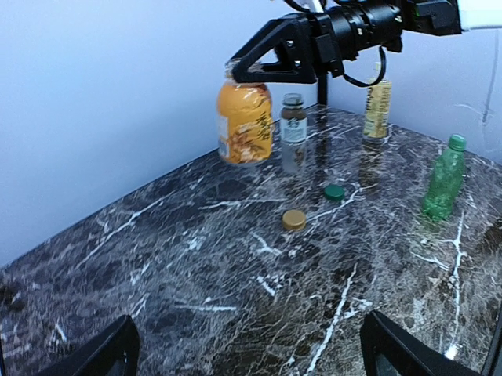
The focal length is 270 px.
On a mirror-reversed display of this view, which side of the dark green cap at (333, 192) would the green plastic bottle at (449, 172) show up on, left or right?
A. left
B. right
A. left
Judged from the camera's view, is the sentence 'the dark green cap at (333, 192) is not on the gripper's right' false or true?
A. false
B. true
A. false
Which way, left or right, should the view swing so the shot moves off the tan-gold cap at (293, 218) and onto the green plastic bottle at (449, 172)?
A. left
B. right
B. right
